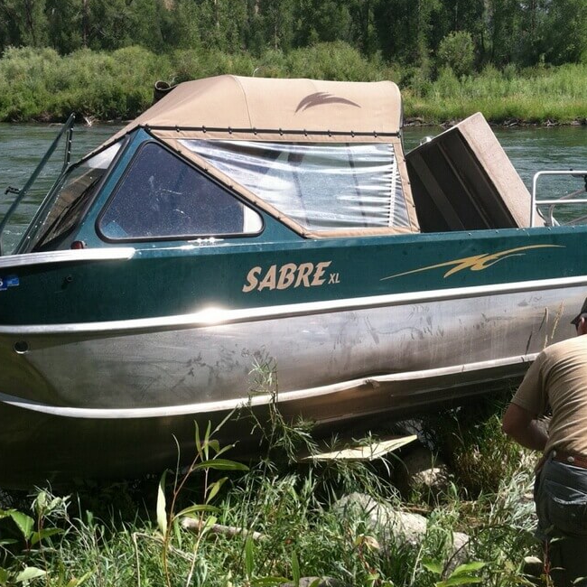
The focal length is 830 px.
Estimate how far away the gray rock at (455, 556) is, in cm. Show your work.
Edge pixels: (457, 531), (447, 575)
Real span ~ 20.6 cm
Apparent span = sqrt((457 - 447)**2 + (575 - 531)**2) = 45 px
Distance = focal length * real span / apparent span = 830 * 20.6 / 45 = 380.0 cm
